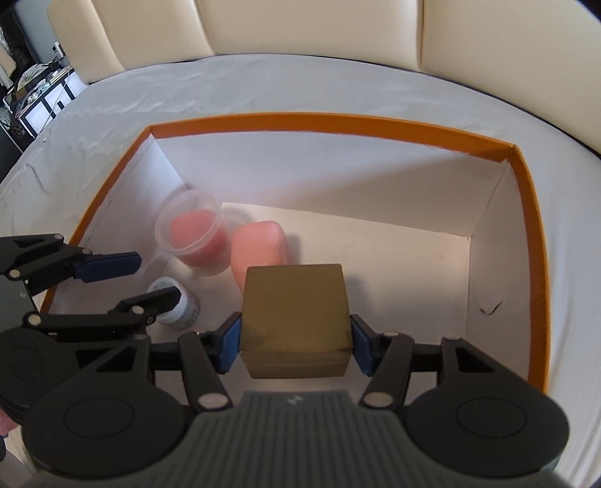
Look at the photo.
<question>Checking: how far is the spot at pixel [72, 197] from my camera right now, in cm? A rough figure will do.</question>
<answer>37 cm</answer>
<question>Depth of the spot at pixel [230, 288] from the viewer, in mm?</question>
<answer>239 mm</answer>
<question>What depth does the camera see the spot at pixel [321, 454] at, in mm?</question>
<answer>41 mm</answer>
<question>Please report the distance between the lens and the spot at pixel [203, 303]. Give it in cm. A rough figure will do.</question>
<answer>24 cm</answer>
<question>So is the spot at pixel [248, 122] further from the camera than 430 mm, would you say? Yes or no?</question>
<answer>no</answer>
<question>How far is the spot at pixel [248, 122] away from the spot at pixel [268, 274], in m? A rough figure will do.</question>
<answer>0.11 m</answer>
